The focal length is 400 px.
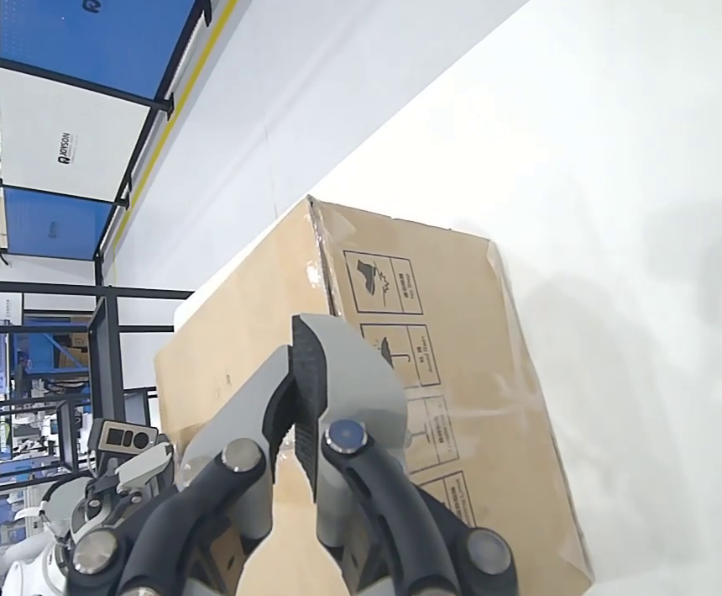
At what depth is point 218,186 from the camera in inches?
80.08

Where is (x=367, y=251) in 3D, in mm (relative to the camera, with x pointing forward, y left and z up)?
(218, -1, 21)

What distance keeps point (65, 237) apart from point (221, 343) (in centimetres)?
432.5

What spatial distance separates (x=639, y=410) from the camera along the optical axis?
0.241m

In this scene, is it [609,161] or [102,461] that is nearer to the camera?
[609,161]

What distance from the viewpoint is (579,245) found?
26.5 centimetres

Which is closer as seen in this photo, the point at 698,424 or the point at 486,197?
the point at 698,424

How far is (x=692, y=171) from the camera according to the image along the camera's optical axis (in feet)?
0.738

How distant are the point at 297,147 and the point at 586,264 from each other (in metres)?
1.439

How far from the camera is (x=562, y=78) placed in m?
0.274

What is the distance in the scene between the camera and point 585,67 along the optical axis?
26.3 centimetres

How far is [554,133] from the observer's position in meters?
0.277

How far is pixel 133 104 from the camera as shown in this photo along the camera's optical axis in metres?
2.633

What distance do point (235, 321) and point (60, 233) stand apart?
14.083ft

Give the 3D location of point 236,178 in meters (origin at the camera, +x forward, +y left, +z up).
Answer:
(1.900, 0.609, 0.551)

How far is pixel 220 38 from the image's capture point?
2.150m

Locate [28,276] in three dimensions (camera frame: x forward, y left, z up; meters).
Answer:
(3.468, 3.209, 0.200)

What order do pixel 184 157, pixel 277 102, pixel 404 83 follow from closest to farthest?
1. pixel 404 83
2. pixel 277 102
3. pixel 184 157

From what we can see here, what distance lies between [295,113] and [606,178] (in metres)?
1.514

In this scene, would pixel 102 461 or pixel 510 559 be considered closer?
pixel 510 559

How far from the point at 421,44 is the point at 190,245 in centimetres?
165.6

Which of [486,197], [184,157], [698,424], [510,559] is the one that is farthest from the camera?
[184,157]

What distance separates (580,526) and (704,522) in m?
0.068
